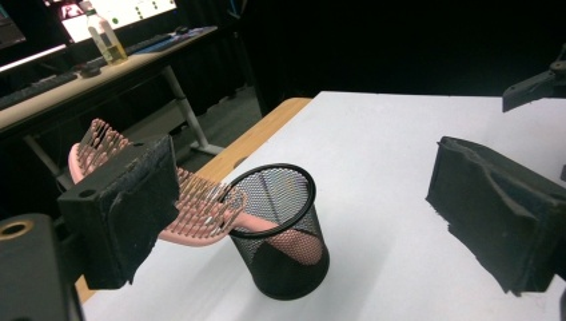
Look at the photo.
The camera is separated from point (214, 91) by 94.1 inches.
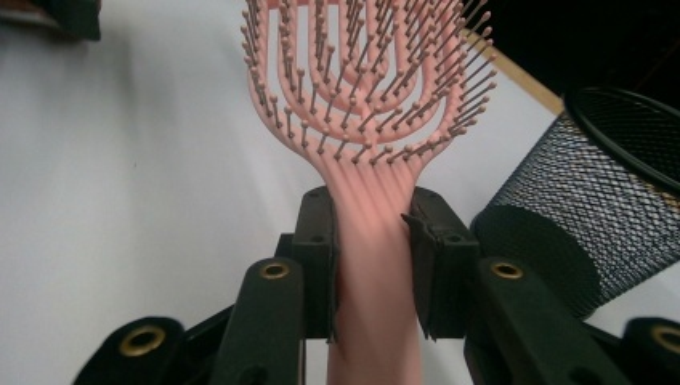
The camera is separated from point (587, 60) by 53.1 inches.
